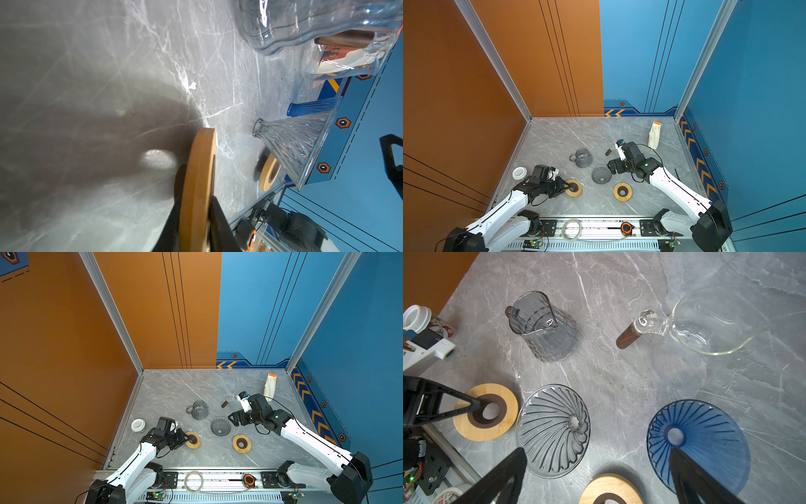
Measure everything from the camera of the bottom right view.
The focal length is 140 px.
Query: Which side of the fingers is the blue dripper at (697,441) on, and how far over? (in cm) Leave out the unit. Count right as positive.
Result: +13.1
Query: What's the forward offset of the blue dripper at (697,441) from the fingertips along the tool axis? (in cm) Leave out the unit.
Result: 6.6
